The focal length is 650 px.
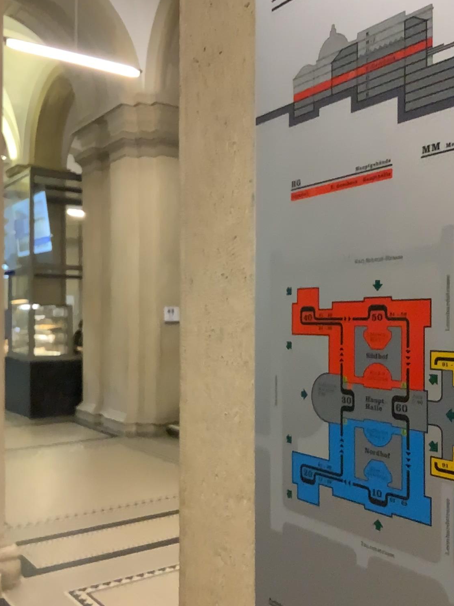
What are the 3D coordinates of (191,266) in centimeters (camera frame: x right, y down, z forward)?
(-5, -5, 97)

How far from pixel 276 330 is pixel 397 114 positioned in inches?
11.3

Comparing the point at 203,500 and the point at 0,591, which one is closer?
the point at 203,500

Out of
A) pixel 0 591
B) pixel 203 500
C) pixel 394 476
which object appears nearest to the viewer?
pixel 394 476

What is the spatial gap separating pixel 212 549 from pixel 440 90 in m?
0.67

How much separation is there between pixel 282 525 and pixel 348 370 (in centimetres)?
22

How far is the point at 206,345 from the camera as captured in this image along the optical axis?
93cm

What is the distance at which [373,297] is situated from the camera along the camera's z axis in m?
0.67

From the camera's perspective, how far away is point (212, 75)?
93cm

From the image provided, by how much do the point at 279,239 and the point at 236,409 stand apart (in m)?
0.24

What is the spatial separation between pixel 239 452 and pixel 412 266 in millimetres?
374

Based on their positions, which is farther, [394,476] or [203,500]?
[203,500]

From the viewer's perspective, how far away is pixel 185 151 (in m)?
1.00

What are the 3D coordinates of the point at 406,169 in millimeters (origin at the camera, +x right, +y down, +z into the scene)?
(174, -129, 634)

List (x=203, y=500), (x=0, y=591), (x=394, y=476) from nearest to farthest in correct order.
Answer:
(x=394, y=476) < (x=203, y=500) < (x=0, y=591)

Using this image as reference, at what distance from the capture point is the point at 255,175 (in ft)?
2.76

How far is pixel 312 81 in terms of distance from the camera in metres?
0.75

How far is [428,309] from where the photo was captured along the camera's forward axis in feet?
2.00

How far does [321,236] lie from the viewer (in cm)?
73

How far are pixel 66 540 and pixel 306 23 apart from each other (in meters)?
4.55

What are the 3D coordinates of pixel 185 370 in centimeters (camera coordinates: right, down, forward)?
(-6, 10, 97)

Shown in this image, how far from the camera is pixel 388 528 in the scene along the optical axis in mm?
645
